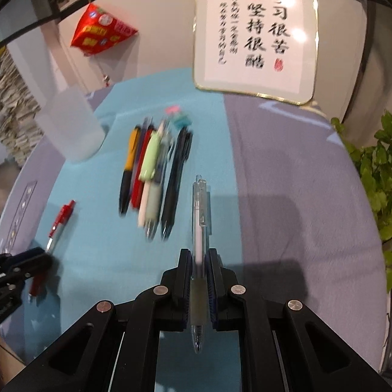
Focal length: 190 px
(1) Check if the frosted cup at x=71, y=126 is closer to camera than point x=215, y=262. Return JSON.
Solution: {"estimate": false}
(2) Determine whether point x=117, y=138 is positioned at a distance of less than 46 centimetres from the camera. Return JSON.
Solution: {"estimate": true}
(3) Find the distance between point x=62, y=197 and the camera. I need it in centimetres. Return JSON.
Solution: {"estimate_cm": 19.8}
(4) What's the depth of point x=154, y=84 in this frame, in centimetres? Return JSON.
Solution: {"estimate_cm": 32.0}
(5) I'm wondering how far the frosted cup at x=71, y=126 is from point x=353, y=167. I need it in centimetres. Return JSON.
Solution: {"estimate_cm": 34.3}
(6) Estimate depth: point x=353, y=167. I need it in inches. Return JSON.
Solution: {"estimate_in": 6.2}
